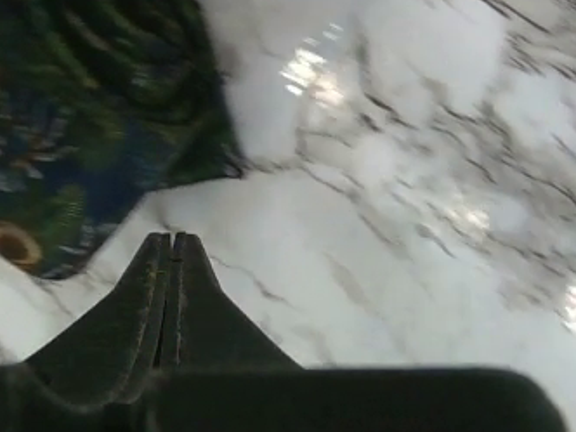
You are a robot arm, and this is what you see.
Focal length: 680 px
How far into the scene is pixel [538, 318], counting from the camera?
214 mm
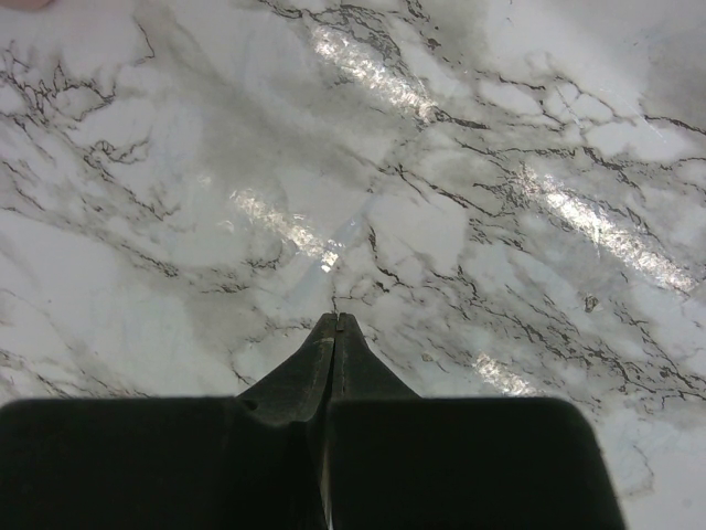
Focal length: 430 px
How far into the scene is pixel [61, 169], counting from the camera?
204 mm
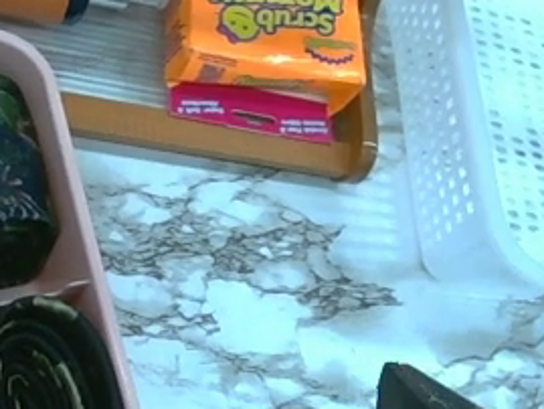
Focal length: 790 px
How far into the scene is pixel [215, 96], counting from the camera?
450 mm
